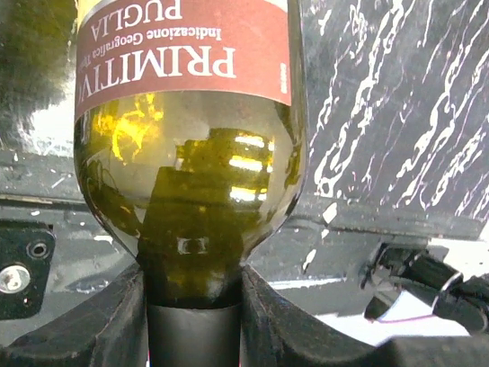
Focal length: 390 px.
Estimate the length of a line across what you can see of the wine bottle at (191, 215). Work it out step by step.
Actual span ~ 5.6 cm
Edge pixels: (94, 215), (287, 215)
Apparent span = 287 - 94 = 193 px
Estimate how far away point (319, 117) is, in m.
0.33
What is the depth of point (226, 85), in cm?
9.4
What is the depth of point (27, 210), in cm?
24.2
